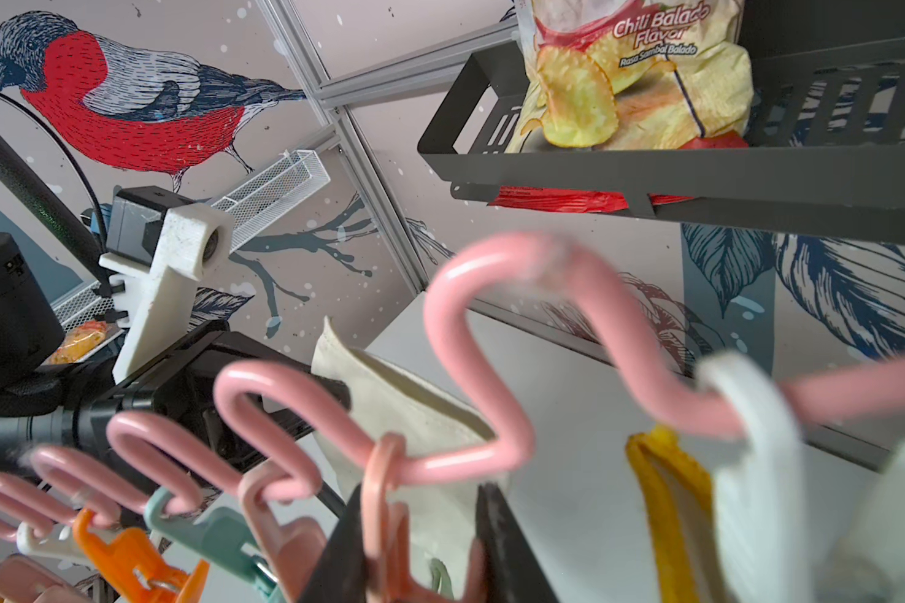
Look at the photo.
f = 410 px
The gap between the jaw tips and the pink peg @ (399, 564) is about 1.7 centimeters.
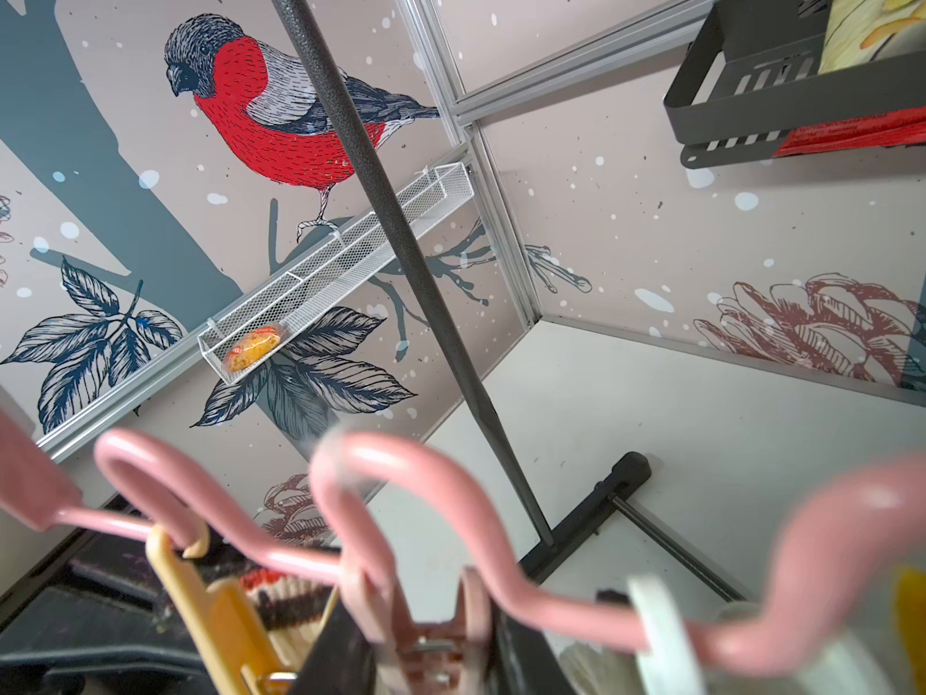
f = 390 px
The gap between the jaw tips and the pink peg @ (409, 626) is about 2.3 centimeters.
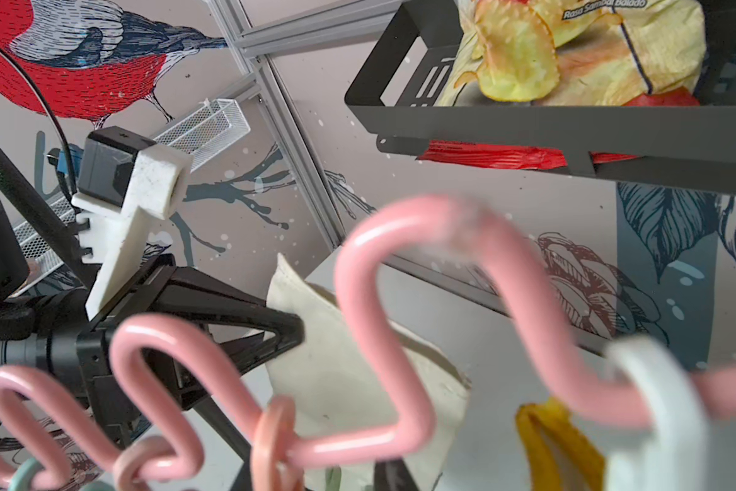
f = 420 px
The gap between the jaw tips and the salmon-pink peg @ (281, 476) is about 1.7 centimeters.
